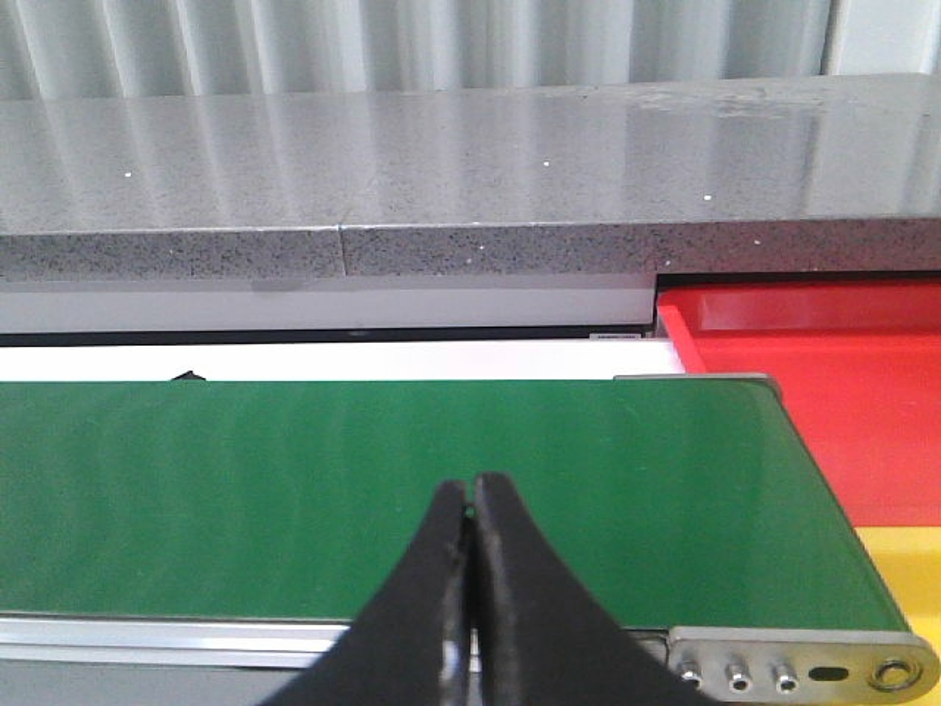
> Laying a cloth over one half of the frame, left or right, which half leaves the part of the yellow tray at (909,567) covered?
Right.
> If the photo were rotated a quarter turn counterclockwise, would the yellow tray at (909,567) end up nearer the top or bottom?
Top.
